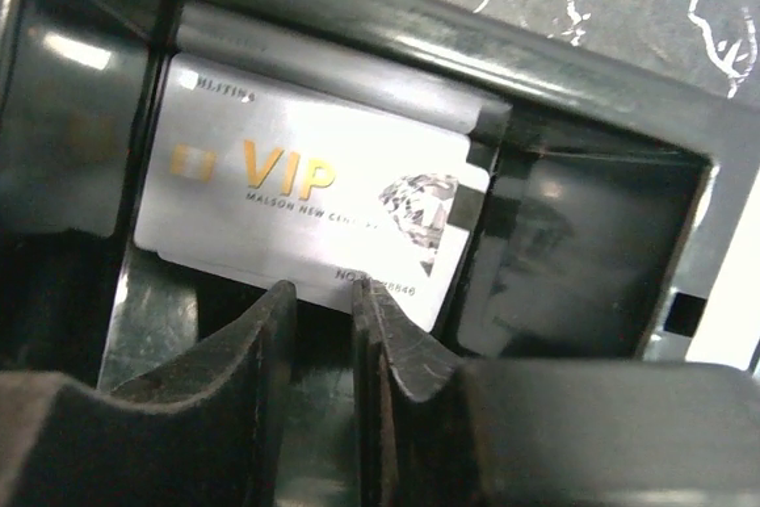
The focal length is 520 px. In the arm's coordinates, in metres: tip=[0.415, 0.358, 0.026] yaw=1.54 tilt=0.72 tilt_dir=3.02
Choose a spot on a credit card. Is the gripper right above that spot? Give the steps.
Credit card: pixel (278, 180)
Where the gripper would land: (322, 283)
Gap right in the picture: about -0.013 m
Gap up in the picture: about 0.031 m
Picture right, in the arm's axes = (cos(yaw), sin(yaw)) = (cos(1.54), sin(1.54)) = (0.031, 1.000)
Picture up, in the arm's axes = (-sin(yaw), cos(yaw)) = (-1.000, 0.031)
Move = gap right * picture right + gap up * picture up = -0.013 * (0.031, 1.000) + 0.031 * (-1.000, 0.031) = (-0.031, -0.012) m
New position = tip + move = (0.415, 0.358) + (-0.031, -0.012) = (0.384, 0.346) m
Distance to move = sqrt((-0.031)^2 + (-0.012)^2) = 0.033 m
Lined up (within 0.02 m)? 0.033 >= 0.02, so no
